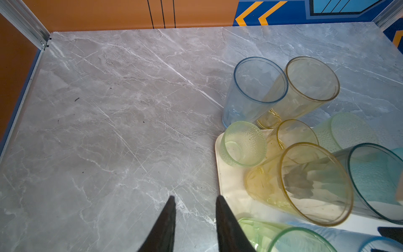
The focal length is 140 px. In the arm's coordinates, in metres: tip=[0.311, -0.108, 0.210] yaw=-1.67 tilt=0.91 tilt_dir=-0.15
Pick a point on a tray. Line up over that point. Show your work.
Tray: pixel (227, 187)
Where the gripper would land: (188, 199)
Error right in the image ≈ 0.075 m
Error up in the image ≈ 0.020 m
Image right, in the arm's axes = (cos(yaw), sin(yaw)) = (cos(-1.67), sin(-1.67)) = (-0.099, -0.995)
Image up, in the arm's axes = (-sin(yaw), cos(yaw)) = (0.995, -0.099)
Move = error right × image right + error up × image up = 0.075 × (-0.099, -0.995) + 0.020 × (0.995, -0.099) = (0.012, -0.077) m
Target = tip + move = (0.311, -0.108) + (0.012, -0.077) = (0.323, -0.185) m
Distance to move = √(0.012² + (-0.077)²) = 0.078 m
Lined up already (within 0.02 m)? 0.078 ≥ 0.02, so no
